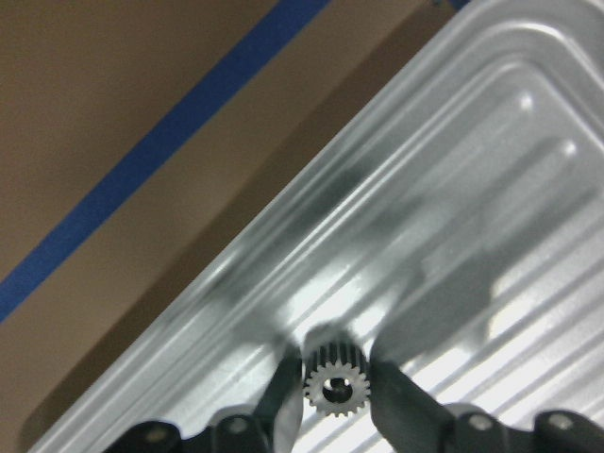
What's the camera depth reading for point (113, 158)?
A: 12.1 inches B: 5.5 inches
B
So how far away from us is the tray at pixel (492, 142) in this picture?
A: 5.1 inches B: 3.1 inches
A
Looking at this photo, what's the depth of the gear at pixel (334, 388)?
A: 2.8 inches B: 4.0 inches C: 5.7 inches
C
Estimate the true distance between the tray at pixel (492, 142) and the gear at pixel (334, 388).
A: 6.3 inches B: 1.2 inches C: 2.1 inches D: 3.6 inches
D
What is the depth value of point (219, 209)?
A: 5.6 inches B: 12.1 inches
A
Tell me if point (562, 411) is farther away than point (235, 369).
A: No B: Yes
A
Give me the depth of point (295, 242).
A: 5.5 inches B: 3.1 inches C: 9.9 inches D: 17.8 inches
A
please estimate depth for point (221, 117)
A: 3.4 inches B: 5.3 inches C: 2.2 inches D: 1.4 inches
B
